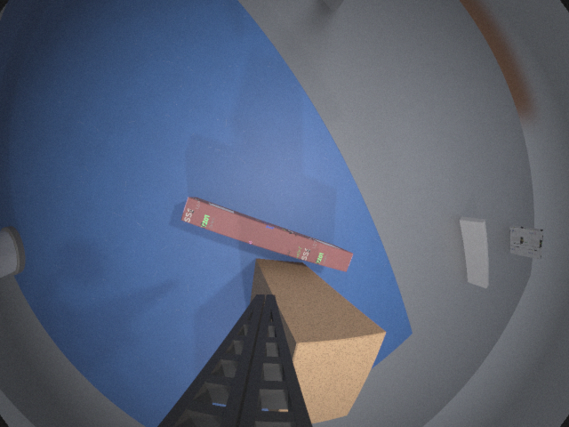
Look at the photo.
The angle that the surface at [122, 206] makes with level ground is 0°.
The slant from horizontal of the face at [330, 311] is 90°.
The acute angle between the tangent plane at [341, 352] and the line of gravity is 90°.
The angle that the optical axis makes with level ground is 75°.
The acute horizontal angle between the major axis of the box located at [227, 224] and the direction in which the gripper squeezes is 20°.
